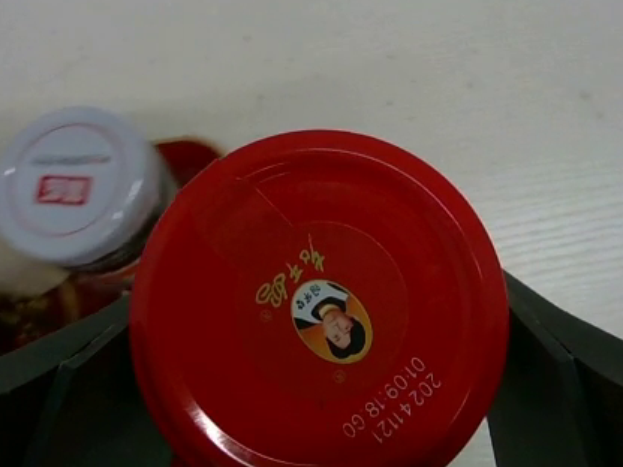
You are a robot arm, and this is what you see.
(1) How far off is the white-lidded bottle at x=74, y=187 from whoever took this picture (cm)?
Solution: Its depth is about 22.2 cm.
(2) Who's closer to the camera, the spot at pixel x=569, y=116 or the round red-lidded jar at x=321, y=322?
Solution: Should be the round red-lidded jar at x=321, y=322.
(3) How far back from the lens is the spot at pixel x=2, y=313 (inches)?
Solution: About 12.5 in from the camera.
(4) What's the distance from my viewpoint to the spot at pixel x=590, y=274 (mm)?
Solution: Looks like 279 mm.
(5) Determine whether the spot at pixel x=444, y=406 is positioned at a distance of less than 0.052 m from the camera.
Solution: No
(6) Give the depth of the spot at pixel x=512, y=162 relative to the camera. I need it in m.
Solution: I'd say 0.300 m.
